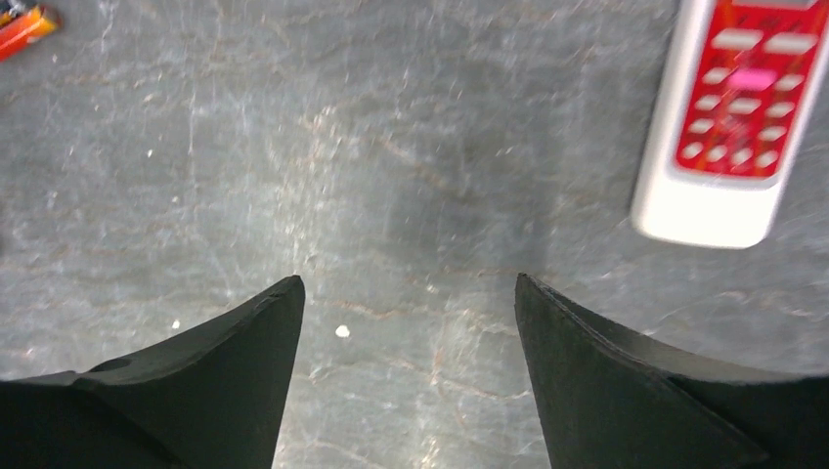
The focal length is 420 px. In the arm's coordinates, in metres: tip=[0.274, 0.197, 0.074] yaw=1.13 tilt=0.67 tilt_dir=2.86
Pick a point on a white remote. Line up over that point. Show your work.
White remote: pixel (750, 44)
Where the gripper would land: (425, 241)
Error right in the picture ≈ 0.126 m
Error up in the picture ≈ 0.085 m
Picture right, in the arm's axes = (cos(yaw), sin(yaw)) = (cos(1.13), sin(1.13)) = (0.427, 0.904)
Picture up, in the arm's axes = (-sin(yaw), cos(yaw)) = (-0.904, 0.427)
Move = error right × picture right + error up × picture up = 0.126 × (0.427, 0.904) + 0.085 × (-0.904, 0.427) = (-0.023, 0.150) m
Goal = tip + move = (0.274, 0.197) + (-0.023, 0.150) = (0.251, 0.347) m
Distance to move = √((-0.023)² + 0.150²) = 0.152 m
Lined up to begin with (within 0.02 m)? 0.152 ≥ 0.02, so no
